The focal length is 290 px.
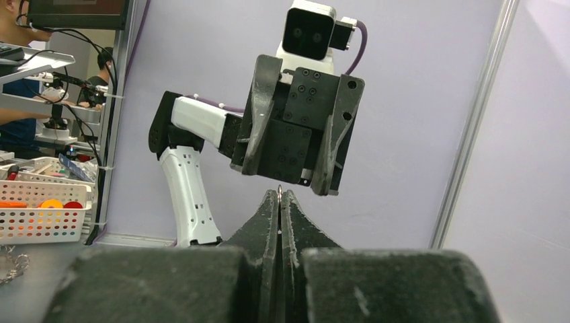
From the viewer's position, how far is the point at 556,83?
0.72 m

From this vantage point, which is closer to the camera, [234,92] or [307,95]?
[307,95]

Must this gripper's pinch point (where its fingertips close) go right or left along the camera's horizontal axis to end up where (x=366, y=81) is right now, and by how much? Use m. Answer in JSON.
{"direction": "right", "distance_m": 0.237}

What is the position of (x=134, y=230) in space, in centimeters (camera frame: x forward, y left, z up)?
(75.4, 38.9, -17.7)

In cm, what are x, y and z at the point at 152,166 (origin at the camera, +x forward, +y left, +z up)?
(73.6, 33.2, -1.0)

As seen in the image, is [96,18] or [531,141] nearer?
[96,18]

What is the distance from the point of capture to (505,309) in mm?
740

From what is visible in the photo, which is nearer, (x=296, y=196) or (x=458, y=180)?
(x=296, y=196)

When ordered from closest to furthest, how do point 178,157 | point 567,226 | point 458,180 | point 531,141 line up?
1. point 178,157
2. point 567,226
3. point 531,141
4. point 458,180

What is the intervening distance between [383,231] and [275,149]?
78.5 centimetres

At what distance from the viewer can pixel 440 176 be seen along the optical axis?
0.93m

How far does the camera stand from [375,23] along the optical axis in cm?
79.7

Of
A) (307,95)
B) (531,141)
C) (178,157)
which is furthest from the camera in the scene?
(531,141)

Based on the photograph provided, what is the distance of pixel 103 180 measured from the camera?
694 millimetres

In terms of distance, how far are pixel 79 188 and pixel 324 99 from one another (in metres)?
0.82

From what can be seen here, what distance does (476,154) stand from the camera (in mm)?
893

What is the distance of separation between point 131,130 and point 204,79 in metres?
0.22

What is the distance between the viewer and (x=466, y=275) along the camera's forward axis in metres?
0.03

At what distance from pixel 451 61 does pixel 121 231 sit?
105.2cm

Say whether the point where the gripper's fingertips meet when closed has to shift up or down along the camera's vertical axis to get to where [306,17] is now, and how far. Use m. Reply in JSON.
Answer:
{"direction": "up", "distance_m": 0.137}

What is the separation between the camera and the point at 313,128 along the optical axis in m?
0.25

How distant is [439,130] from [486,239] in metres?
0.34

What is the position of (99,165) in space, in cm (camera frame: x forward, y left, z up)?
(68.4, 43.8, -0.6)

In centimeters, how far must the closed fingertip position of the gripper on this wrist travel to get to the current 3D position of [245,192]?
66.4

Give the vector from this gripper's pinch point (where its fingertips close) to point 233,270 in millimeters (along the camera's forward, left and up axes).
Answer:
(-117, 4, 5)

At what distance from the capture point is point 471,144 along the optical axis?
35.86 inches

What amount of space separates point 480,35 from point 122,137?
1057 mm
